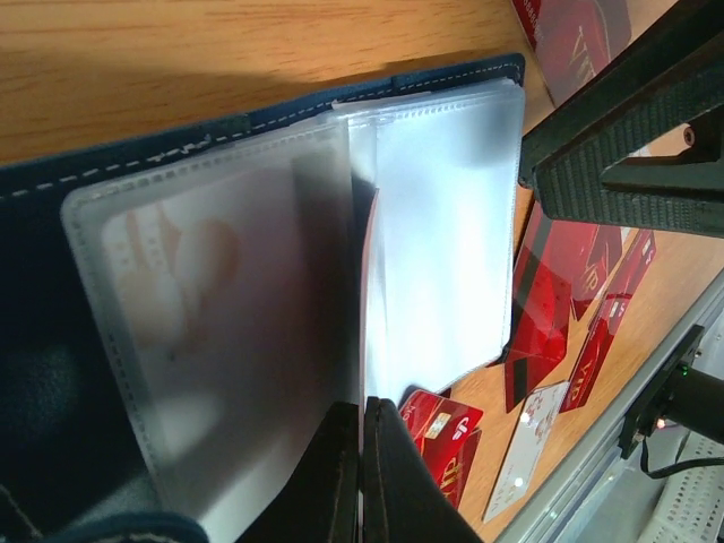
the spot at pixel column 156, row 311 camera distance (centimetres):
8.2
the spot at pixel column 541, row 224 depth (centimetres):
18.3
the spot at pixel column 72, row 22 range from camera (centimetres):
6.6
the spot at pixel column 604, row 43 camera depth (centimetres):
17.1
